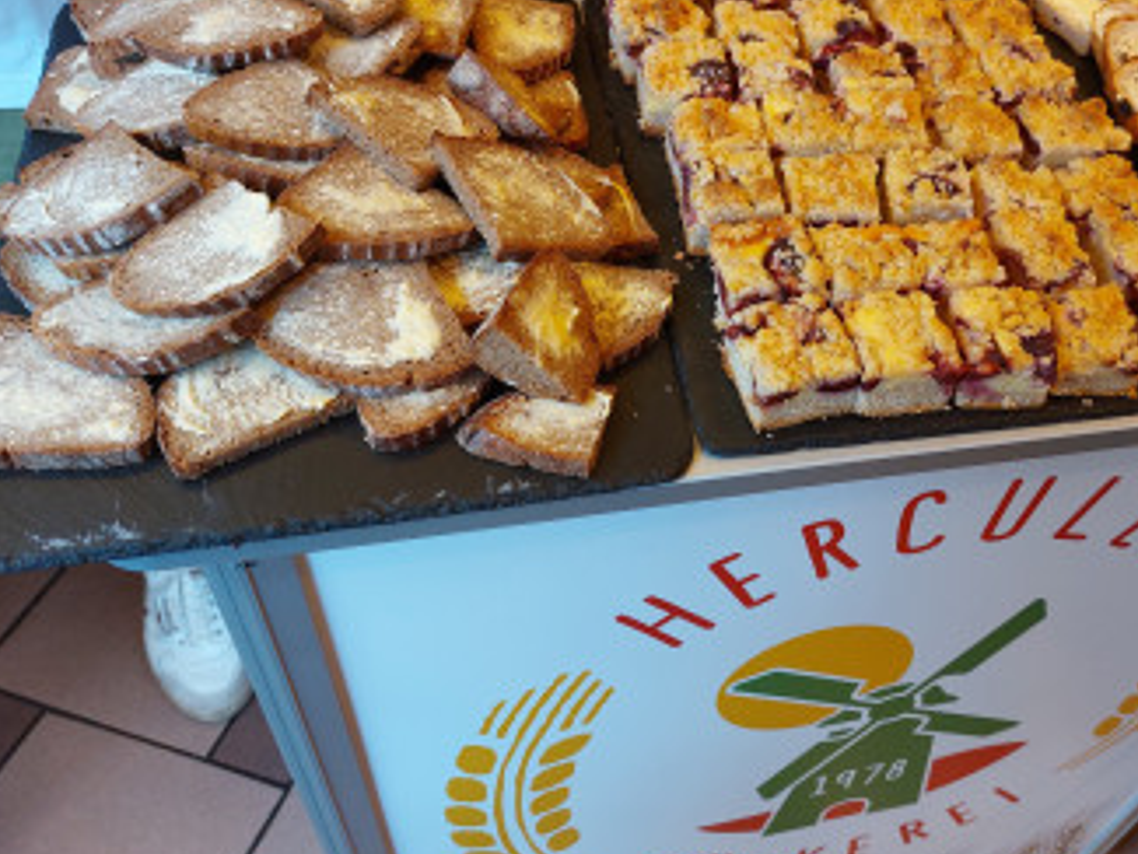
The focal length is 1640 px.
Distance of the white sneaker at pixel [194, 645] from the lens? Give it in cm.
About 140.4 cm from the camera.

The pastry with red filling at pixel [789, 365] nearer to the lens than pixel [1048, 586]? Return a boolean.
True

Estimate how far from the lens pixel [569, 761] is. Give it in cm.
The depth is 102.7 cm.

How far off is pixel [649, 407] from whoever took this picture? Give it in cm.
It's roughly 85.4 cm from the lens.

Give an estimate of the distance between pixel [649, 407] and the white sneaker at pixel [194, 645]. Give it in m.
Just about 0.722 m.

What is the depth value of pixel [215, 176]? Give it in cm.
The depth is 87.3 cm.

